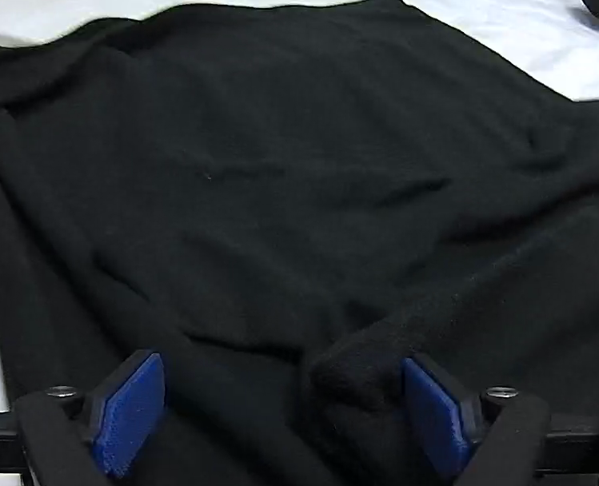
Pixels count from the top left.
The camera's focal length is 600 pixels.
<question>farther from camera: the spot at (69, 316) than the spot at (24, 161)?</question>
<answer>no</answer>
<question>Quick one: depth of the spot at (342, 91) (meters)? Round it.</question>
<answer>0.37 m</answer>
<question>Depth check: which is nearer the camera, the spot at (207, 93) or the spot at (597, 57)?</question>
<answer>the spot at (207, 93)</answer>
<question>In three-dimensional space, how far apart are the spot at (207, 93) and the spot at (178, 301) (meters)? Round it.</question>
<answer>0.17 m</answer>
